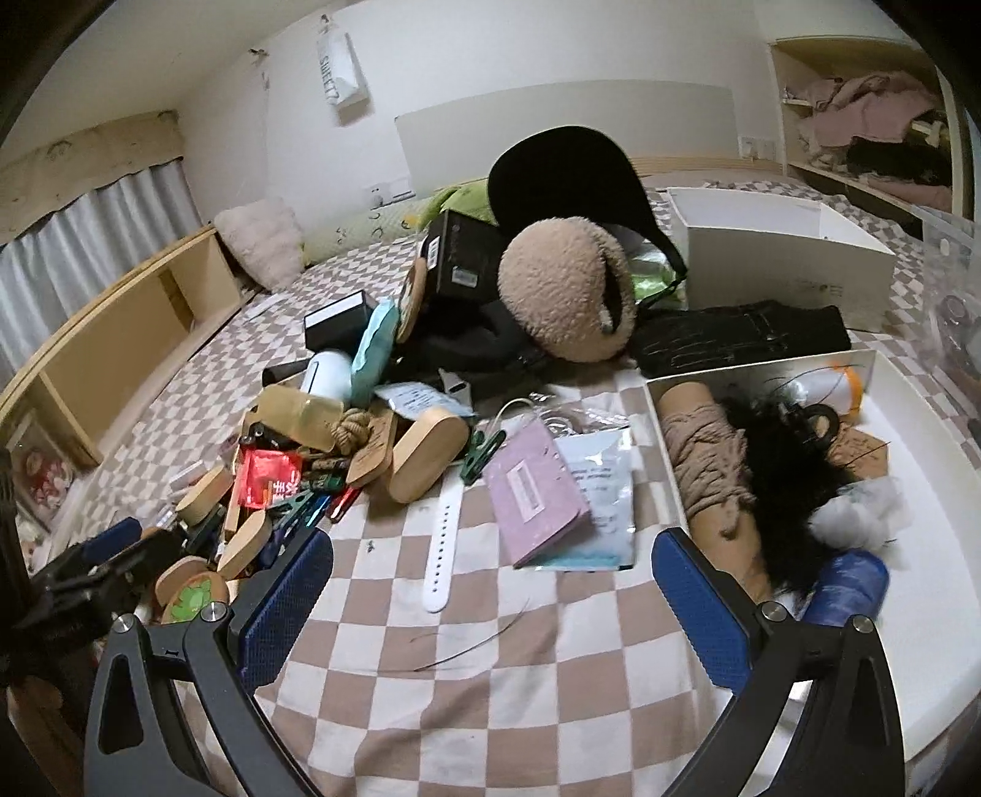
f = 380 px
Toward the pink card at pixel [537, 491], the pale printed pouch at pixel [604, 485] needs a camera-frame move of 0.043 metres left, 0.006 metres down and 0.015 metres forward.
From the camera's view, relative to the pink card, the black folded cloth at pixel [742, 335] is on the right.
For the pale printed pouch to get to the white box at pixel [779, 252], it must be dragged across the image to the right.
